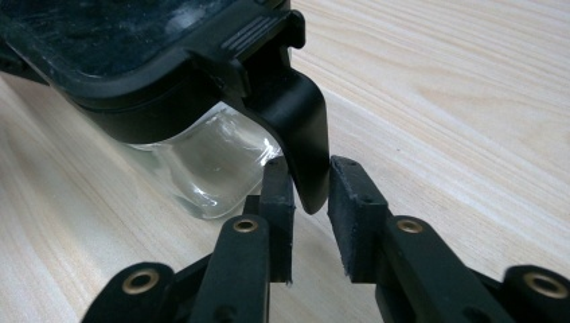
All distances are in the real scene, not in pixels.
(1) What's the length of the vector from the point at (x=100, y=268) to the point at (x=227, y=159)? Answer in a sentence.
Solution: I'd say 7.7cm.
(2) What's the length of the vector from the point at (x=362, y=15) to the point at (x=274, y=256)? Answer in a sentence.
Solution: I'd say 20.1cm.
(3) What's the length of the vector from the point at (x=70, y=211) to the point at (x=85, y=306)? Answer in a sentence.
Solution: I'd say 5.0cm.
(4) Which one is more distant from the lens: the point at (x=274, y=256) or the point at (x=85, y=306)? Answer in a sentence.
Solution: The point at (x=85, y=306) is the more distant one.
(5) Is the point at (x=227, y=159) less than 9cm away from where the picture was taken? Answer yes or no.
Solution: no
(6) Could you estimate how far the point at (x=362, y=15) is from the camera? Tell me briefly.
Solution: Depth: 21.5cm.
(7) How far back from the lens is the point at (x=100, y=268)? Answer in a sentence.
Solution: The point at (x=100, y=268) sits about 13.2cm away.
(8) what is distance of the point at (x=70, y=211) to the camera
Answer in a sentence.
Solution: It's about 14.8cm away.
